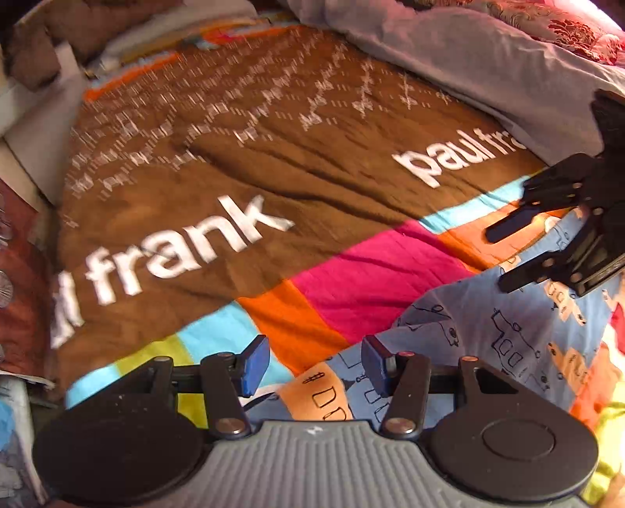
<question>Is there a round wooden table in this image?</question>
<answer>Nope</answer>
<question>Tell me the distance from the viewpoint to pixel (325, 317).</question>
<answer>245 millimeters</answer>
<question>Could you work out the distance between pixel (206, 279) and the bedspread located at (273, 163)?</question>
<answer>170 millimeters</answer>
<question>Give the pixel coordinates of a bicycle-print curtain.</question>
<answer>Not in frame</answer>
